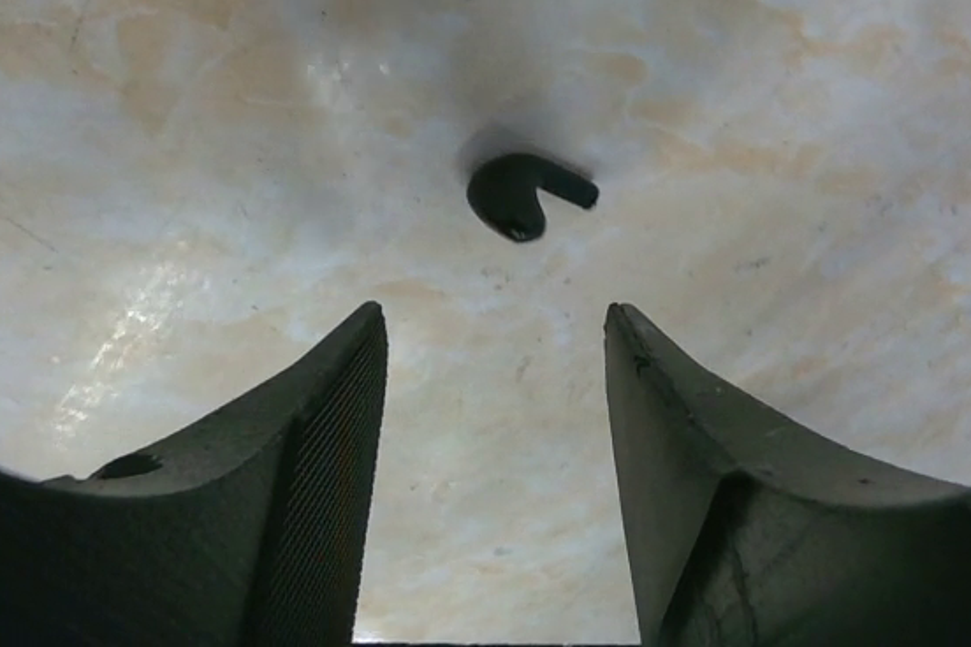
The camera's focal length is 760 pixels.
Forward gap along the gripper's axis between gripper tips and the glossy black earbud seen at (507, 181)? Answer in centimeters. 2.9 centimeters
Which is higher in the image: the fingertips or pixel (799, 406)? the fingertips
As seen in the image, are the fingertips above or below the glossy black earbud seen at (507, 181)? below
